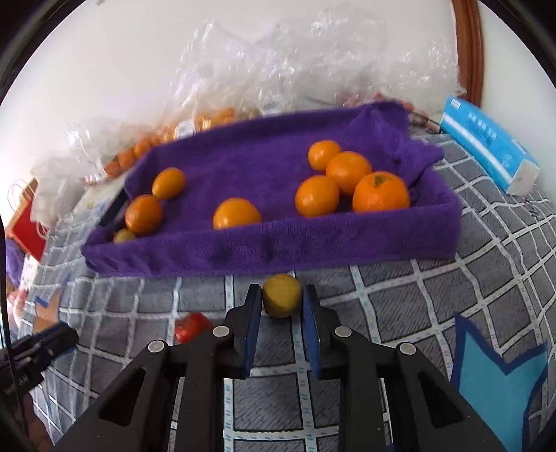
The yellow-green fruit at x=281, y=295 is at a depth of 11.0 cm.
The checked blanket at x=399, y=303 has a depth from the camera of 11.0 cm.
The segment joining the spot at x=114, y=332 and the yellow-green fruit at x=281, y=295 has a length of 14.2 cm.
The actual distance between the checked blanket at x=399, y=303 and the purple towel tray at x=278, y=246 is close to 8.1 cm.
